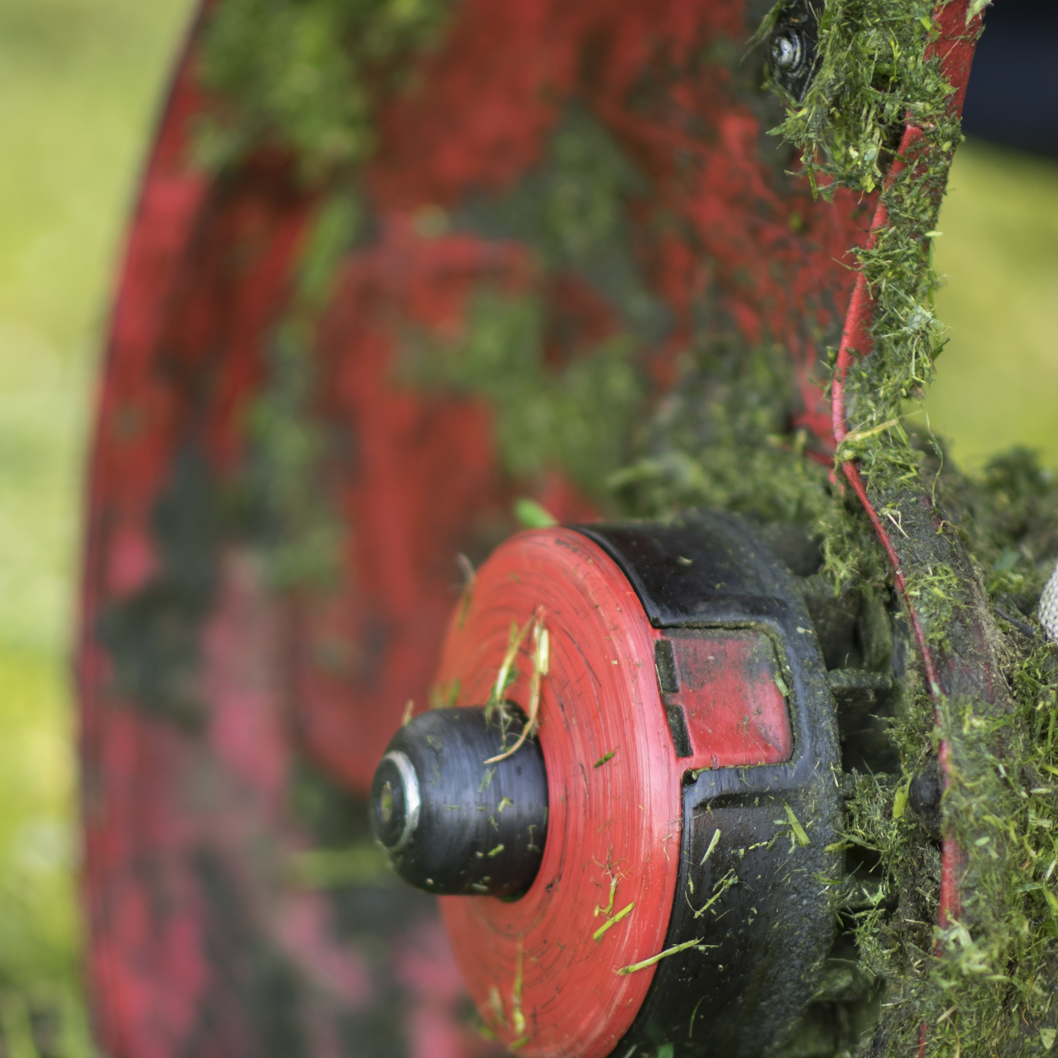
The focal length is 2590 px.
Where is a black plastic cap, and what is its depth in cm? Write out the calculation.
Location: (465, 803)
Endpoints: (447, 707), (480, 893)
Apparent span = √((480 - 447)² + (893 - 707)²) = 189 px
Physical span ≈ 3.6 cm
Depth = focal length × physical span / apparent span = 2590 × 3.6 / 189 = 49.3 cm
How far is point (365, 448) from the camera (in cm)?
68.3
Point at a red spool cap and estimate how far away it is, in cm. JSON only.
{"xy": [600, 800], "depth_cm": 48.0}
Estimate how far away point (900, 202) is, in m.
0.488
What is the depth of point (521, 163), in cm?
63.8
